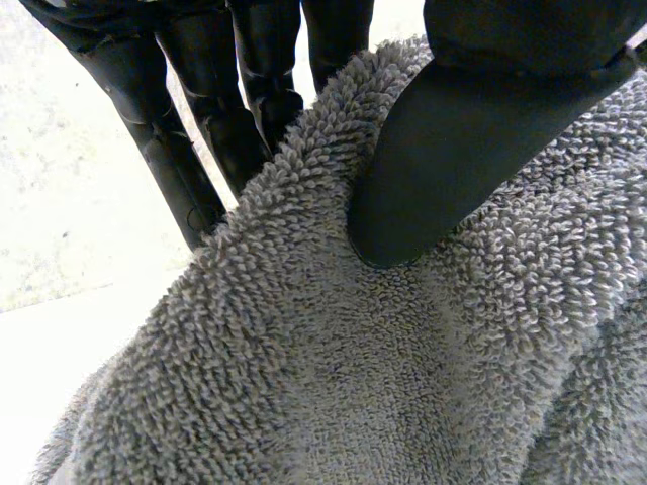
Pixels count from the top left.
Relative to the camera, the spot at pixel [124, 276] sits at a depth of 67.2 centimetres.
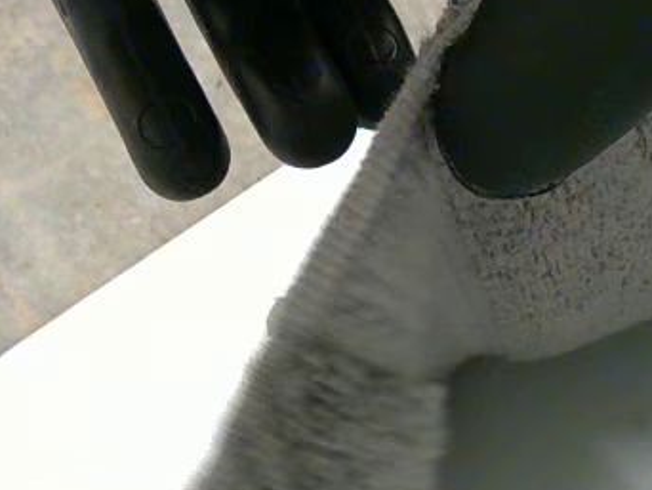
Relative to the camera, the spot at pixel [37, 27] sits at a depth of 65.2 centimetres.
